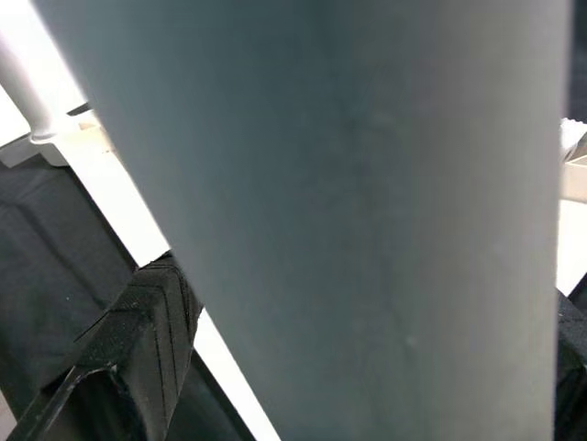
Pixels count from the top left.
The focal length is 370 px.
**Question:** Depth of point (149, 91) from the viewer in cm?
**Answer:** roughly 5.8cm

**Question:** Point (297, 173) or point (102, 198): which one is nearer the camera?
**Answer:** point (297, 173)

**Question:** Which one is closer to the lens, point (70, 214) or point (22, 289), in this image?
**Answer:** point (22, 289)

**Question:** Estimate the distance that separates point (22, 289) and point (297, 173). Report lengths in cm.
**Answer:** roughly 36.9cm

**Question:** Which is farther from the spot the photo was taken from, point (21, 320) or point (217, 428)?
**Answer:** point (21, 320)

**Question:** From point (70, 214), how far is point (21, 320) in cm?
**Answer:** roughly 12.2cm

